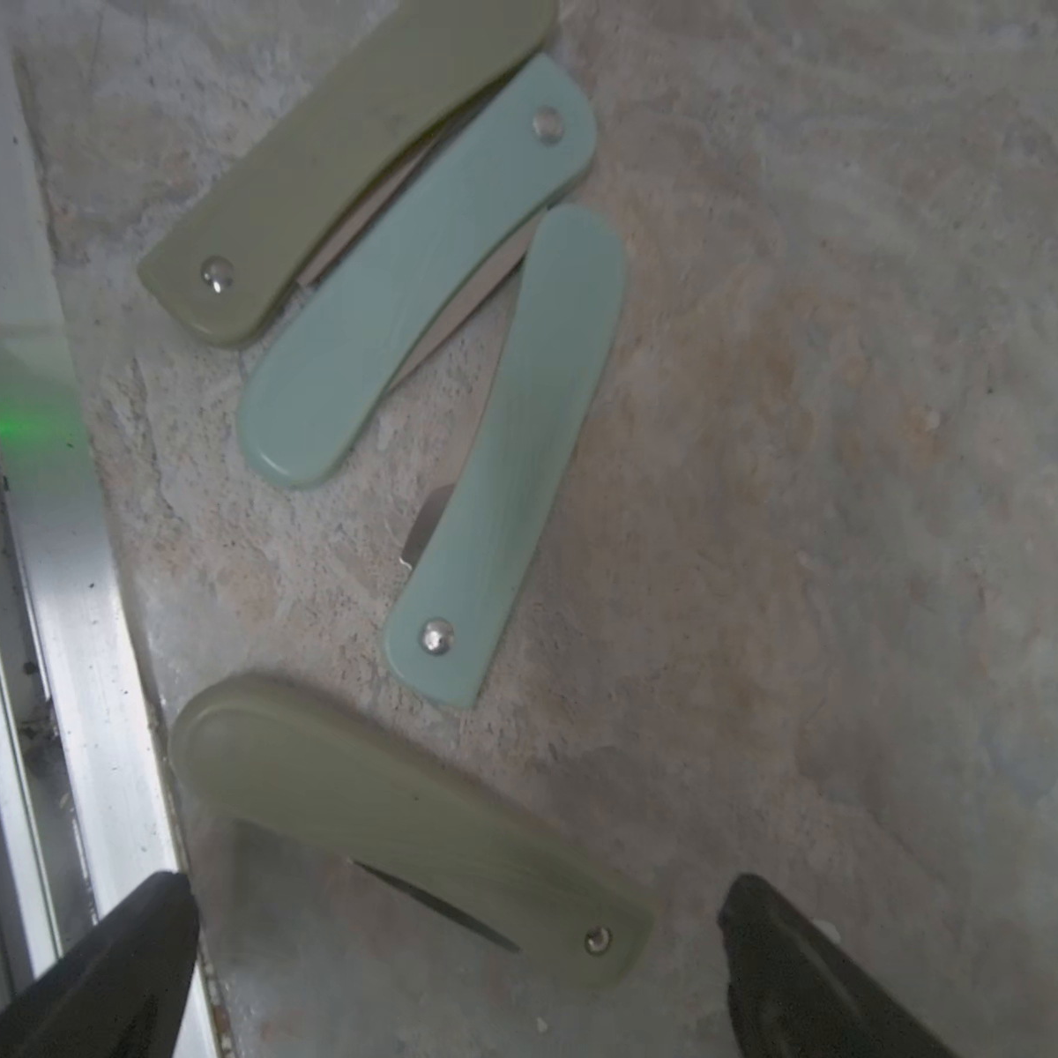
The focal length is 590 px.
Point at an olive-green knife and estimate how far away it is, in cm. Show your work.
Position in the image: (272, 755)
Edge pixels: (182, 711), (647, 938)
Size in pixels = √((647 - 182)² + (938 - 711)²) = 517 px
Physical size ≈ 10.4 cm
Depth = focal length × physical size / size in pixels = 590 × 10.4 / 517 = 11.9 cm
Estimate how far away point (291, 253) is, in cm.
11.9
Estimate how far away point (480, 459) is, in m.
0.121
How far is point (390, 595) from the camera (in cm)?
12.5
